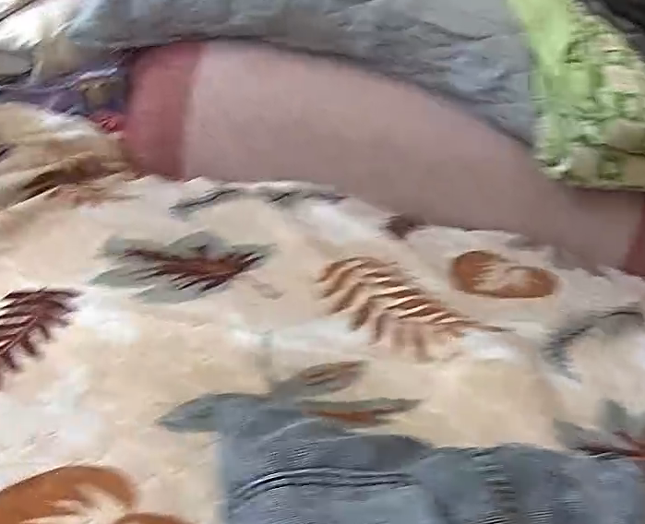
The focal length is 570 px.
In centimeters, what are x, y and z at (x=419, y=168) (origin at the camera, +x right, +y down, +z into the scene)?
(11.9, -12.0, 69.5)

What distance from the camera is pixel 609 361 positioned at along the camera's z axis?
0.461 metres

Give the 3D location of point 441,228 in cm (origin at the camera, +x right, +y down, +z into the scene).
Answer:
(14.4, -4.5, 68.3)

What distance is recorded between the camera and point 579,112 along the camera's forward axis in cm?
60.2

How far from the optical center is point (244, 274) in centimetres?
46.0

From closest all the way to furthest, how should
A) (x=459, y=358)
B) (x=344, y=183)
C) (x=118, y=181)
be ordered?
(x=459, y=358), (x=118, y=181), (x=344, y=183)

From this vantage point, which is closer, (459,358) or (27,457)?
(27,457)

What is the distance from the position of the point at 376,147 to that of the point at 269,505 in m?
0.547

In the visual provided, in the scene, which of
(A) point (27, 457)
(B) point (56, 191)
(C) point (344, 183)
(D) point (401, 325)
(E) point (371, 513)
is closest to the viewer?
(E) point (371, 513)

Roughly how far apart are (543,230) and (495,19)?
283 millimetres

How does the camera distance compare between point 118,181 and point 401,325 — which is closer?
point 401,325

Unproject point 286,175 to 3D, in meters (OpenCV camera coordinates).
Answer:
(-0.043, -0.107, 0.690)

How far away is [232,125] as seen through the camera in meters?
0.674

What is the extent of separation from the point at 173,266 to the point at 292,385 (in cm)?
16.6

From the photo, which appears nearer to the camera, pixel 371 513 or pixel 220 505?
pixel 371 513

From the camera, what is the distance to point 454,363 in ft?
1.259

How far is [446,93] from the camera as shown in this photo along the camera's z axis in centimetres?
68.5

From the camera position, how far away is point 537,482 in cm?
25.1

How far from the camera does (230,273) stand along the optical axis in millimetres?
459

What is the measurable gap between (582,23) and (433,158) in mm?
274

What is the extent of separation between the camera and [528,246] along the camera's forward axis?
695 millimetres

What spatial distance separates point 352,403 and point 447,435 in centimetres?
6.3

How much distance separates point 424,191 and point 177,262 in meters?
0.358
